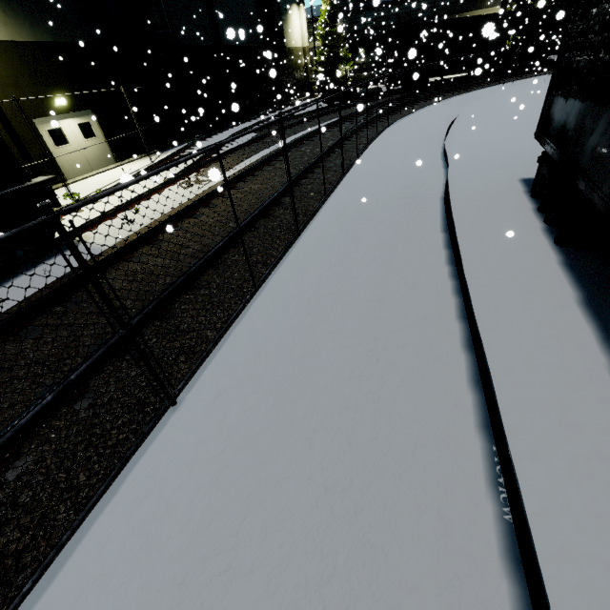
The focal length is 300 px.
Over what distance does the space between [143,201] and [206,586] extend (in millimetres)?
9754

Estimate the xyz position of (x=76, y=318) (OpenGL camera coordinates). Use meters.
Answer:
(-3.50, -0.21, -4.67)

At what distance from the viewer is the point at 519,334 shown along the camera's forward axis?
3.29 meters

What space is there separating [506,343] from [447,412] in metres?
0.95

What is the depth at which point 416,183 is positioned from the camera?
8.11 meters

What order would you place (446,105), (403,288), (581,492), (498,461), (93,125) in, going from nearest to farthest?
(581,492)
(498,461)
(403,288)
(93,125)
(446,105)

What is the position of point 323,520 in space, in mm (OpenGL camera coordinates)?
(152, -1767, -2496)

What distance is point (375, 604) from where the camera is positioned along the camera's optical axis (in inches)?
84.0

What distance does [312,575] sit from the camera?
224 centimetres

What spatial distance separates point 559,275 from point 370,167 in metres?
7.18

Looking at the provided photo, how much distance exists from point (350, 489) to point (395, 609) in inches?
31.0

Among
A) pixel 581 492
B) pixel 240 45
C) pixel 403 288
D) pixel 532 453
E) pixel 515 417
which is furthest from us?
pixel 240 45

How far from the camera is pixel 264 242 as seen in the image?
6.04 metres

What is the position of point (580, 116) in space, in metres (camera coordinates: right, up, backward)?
(3.89, 2.66, -4.30)

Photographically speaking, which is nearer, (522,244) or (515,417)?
(515,417)

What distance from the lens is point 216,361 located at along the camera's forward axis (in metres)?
3.74

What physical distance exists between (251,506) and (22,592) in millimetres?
1586

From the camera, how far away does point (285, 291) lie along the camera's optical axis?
187 inches

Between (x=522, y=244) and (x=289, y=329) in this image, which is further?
(x=522, y=244)

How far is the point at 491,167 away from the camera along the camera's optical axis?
7785 millimetres

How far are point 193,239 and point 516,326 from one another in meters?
5.91

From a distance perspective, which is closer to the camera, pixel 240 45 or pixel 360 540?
pixel 360 540

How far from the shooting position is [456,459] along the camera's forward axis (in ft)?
9.23
